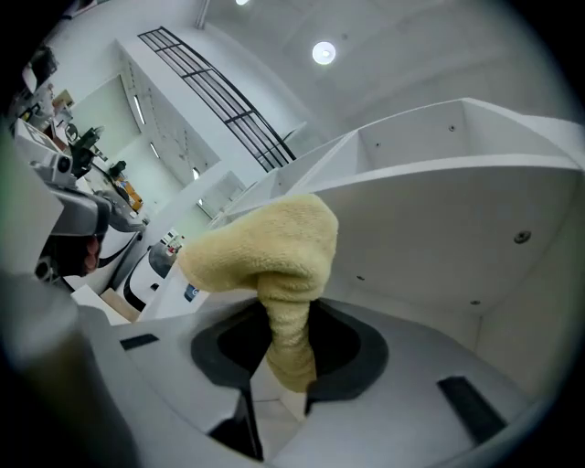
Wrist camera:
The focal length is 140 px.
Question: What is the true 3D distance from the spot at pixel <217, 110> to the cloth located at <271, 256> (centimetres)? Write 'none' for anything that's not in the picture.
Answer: 313.3 cm

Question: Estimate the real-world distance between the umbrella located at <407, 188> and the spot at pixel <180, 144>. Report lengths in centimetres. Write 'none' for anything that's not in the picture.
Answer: none

